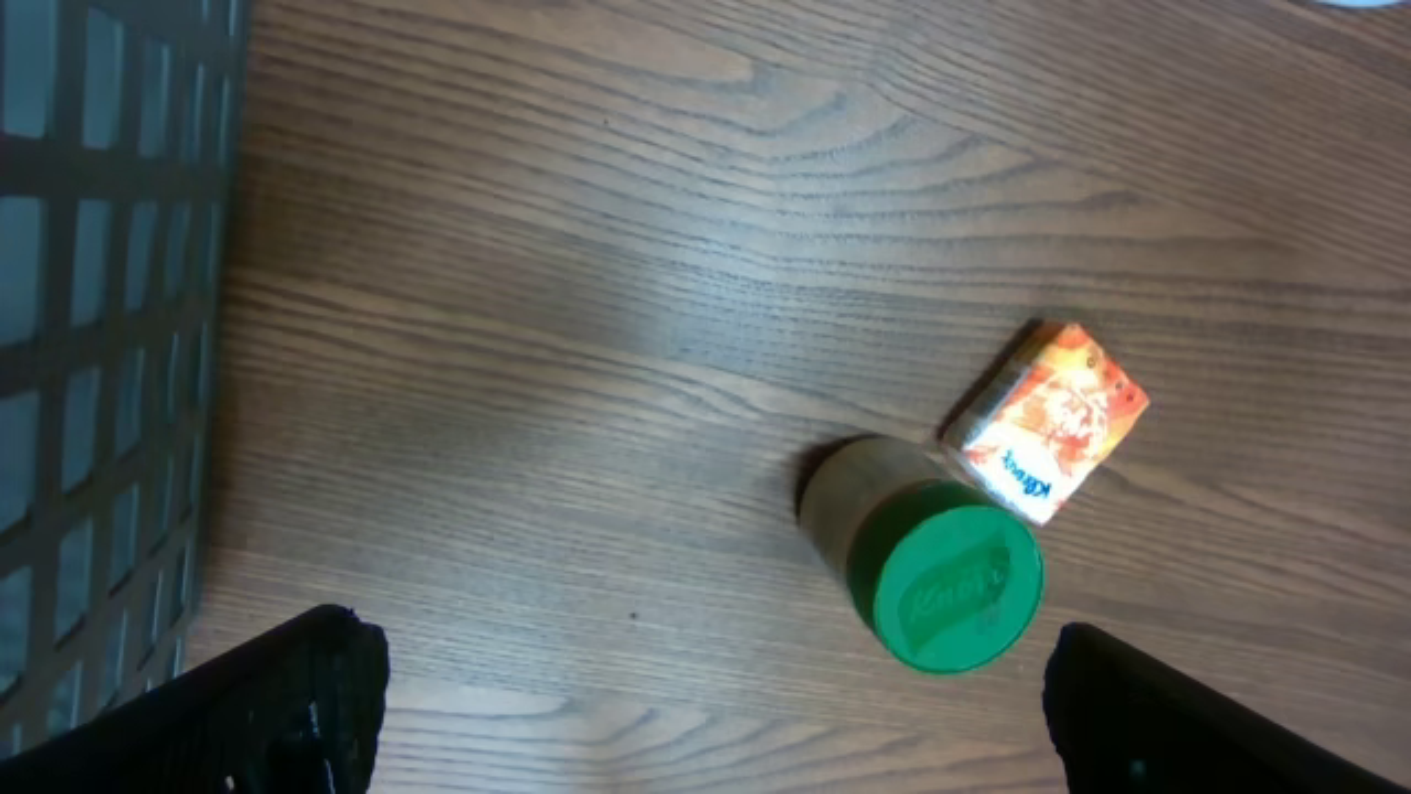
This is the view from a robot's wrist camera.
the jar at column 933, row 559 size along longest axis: 9.8 centimeters.
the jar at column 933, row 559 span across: 5.9 centimeters.
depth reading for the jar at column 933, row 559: 24.5 centimeters.
